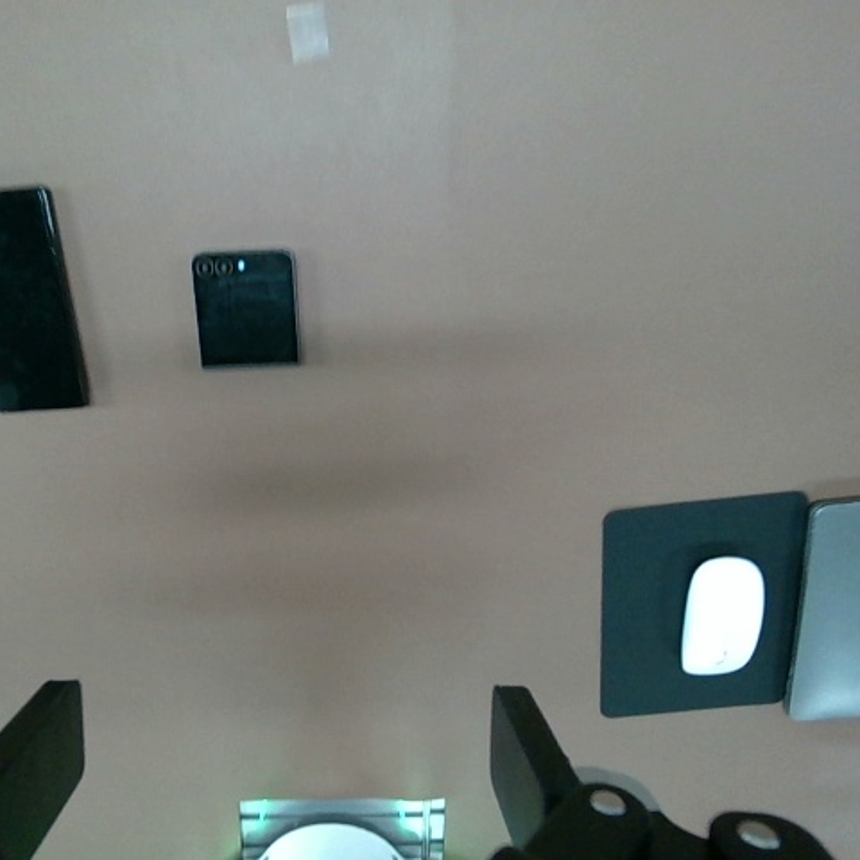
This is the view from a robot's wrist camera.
Q: Measure how far the phone located at (8, 240) sits above or below the gripper's centerline in the wrist view. No need to be exact. Tell me briefly.
A: Target offset 17cm up.
Q: Would moving the gripper 20cm in its pointing direction leave it still before the phone located at (8, 240)? True or false?
A: True
Q: The phone located at (8, 240): left or right of the hand? Tell me briefly.
A: Confirmed: left.
